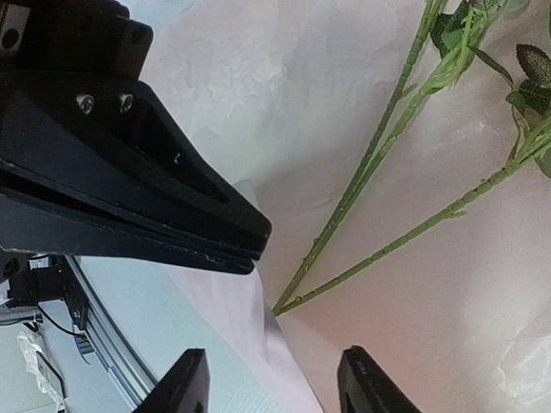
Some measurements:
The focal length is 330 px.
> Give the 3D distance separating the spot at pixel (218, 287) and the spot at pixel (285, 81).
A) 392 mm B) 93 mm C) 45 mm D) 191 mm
D) 191 mm
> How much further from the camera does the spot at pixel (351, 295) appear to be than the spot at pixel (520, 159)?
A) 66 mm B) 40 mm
A) 66 mm
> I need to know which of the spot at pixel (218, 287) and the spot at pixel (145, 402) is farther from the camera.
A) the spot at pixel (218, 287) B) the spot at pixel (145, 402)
A) the spot at pixel (218, 287)
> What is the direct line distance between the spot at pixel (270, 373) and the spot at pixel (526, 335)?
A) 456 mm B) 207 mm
B) 207 mm
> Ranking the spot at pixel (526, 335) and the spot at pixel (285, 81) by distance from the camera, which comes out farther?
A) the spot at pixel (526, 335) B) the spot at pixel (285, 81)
B) the spot at pixel (285, 81)
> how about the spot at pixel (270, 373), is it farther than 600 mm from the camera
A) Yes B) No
B) No
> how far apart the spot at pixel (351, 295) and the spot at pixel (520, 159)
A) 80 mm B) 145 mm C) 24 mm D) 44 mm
B) 145 mm
